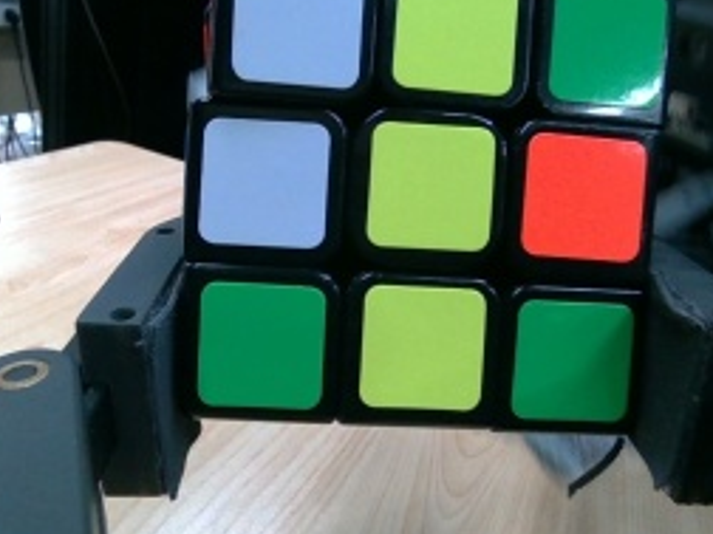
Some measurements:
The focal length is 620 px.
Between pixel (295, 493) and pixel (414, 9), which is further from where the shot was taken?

pixel (295, 493)

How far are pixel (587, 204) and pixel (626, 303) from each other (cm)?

~1.5 cm

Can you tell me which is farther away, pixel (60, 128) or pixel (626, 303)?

pixel (60, 128)

